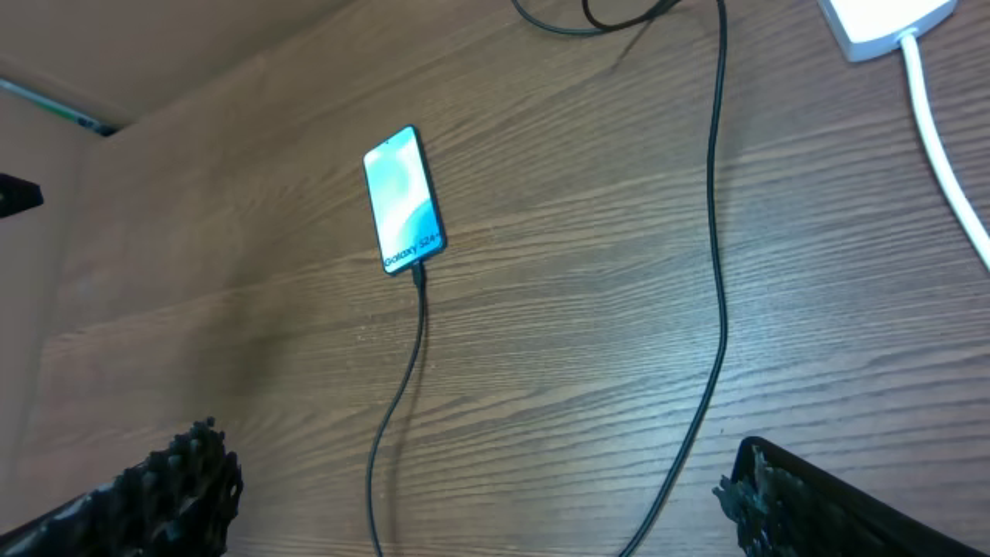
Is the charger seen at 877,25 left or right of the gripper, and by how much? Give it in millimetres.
It's 260 mm right.
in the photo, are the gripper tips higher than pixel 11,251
No.
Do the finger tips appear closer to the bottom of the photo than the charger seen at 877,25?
Yes.
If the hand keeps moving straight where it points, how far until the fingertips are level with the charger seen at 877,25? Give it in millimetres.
The charger seen at 877,25 is 308 mm ahead.
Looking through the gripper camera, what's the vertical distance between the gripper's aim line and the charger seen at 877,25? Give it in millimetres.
Target offset 86 mm up.
